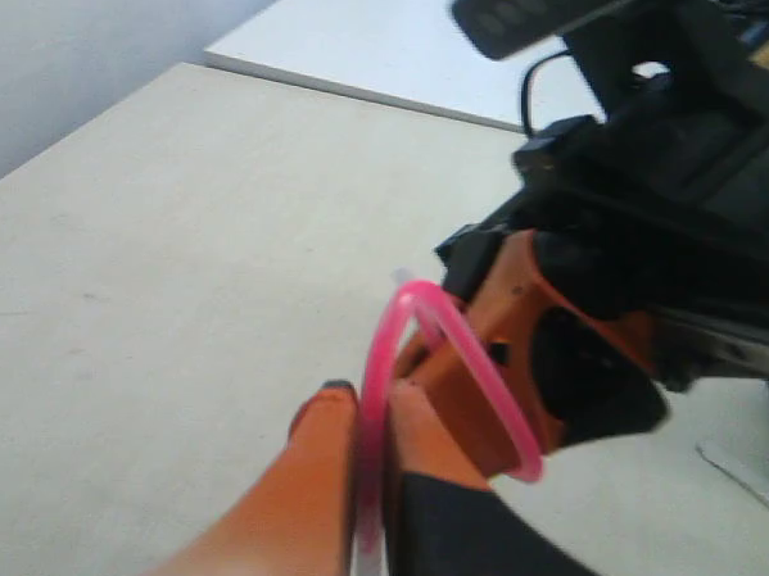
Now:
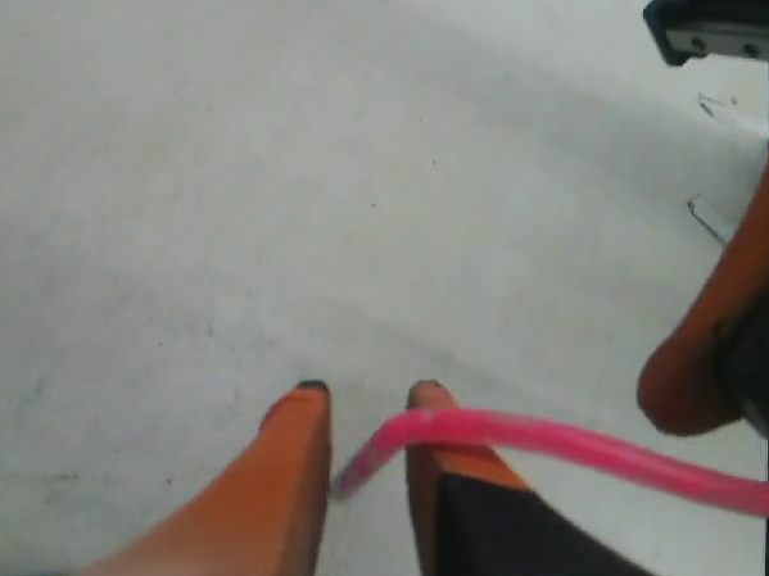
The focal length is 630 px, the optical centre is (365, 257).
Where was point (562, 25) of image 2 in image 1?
hidden
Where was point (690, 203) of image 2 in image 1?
[698, 447]
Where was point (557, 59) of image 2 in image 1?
hidden
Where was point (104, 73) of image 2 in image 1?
[185, 430]
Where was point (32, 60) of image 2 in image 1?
[134, 431]
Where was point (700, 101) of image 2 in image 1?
hidden
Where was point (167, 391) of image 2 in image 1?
out of view
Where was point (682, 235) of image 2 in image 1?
[694, 482]
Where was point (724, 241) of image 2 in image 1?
[738, 482]
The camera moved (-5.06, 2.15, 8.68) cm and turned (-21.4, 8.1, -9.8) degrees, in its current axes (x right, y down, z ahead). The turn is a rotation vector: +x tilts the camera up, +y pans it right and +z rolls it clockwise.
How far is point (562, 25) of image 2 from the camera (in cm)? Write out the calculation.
Match in image 1: hidden, so can't triangulate
Depth ≈ 43.2 cm
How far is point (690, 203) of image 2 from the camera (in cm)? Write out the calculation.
Match in image 1: (698, 447)
Lens distortion: small
Without the rotation = (698, 447) rotated by (21.4, -8.1, 9.8) degrees = (564, 244)
Shift in x = 564 - 690 = -126 px
Pixels from centre = 564 - 365 = 199 px
Depth = (focal length · move right - pixels from centre · move ahead) / shift = (630 · (-5.06) - 199 · 8.68) / (-126) = (-3187.8 - 1727.32) / (-126) = -4915.12 / (-126) = 39.0 cm
